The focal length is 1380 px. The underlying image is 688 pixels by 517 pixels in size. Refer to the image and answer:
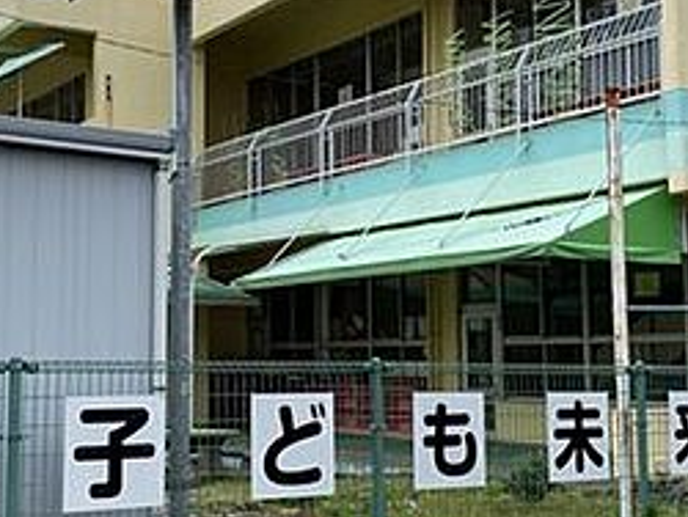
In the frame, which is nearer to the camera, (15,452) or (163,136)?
(15,452)

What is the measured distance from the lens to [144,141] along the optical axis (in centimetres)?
798

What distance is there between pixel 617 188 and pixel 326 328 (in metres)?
13.4

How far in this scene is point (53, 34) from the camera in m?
25.5

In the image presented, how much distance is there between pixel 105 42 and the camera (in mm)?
24795

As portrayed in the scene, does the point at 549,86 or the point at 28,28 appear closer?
the point at 549,86

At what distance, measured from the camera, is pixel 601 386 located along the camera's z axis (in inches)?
387

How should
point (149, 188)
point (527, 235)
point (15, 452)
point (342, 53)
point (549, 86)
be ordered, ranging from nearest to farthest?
point (15, 452) → point (149, 188) → point (527, 235) → point (549, 86) → point (342, 53)

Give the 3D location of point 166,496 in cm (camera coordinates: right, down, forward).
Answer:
(-97, 130, 752)

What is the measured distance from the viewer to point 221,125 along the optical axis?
2621cm

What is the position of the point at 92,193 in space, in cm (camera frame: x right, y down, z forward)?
(-145, -37, 786)

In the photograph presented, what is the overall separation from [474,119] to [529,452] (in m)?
9.40

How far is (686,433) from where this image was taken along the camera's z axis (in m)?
9.41

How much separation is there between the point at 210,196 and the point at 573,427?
15644 mm

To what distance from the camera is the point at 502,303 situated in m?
17.6

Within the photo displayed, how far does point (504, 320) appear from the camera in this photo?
17.6 m

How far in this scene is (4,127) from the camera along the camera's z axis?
7412 mm

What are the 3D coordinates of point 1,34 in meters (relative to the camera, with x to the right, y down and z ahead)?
(-6.56, -4.29, 25.90)

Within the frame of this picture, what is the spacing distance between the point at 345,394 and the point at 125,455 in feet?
5.31

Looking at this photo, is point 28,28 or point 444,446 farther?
point 28,28

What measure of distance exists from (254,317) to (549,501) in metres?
16.0

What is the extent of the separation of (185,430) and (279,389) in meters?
0.58

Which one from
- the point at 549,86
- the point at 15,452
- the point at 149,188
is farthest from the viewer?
the point at 549,86
